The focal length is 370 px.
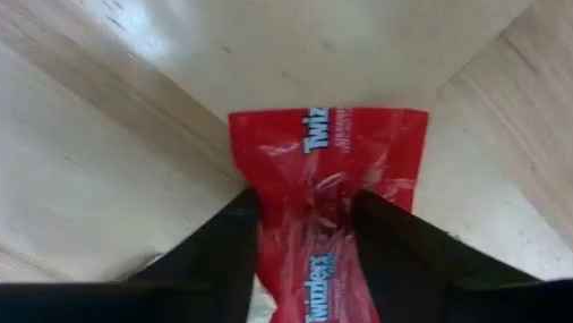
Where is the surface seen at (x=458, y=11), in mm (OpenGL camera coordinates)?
(41, 36, -87)

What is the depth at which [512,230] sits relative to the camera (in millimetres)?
122

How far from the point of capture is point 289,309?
109mm

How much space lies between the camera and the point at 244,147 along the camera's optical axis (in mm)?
95

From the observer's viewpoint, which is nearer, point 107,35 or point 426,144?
point 107,35

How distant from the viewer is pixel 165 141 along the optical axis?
0.312ft

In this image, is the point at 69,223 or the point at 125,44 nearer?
the point at 125,44

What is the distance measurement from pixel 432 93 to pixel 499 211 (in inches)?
1.93

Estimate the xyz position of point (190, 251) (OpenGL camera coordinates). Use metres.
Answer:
(-0.018, -0.016, -0.068)

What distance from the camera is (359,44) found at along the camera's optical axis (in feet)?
0.290

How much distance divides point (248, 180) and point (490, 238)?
83 millimetres

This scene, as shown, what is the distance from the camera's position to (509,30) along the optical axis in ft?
0.296

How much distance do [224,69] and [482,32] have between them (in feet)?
0.210

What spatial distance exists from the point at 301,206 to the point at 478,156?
5.4cm

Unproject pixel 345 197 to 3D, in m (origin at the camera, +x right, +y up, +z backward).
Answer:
(0.016, -0.010, -0.101)

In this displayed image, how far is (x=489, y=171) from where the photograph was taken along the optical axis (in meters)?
0.110

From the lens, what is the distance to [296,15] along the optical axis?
0.275 feet

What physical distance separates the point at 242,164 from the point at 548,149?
0.089 metres

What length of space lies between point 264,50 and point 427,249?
0.056m

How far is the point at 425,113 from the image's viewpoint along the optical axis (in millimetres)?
97

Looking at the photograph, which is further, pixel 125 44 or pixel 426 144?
pixel 426 144
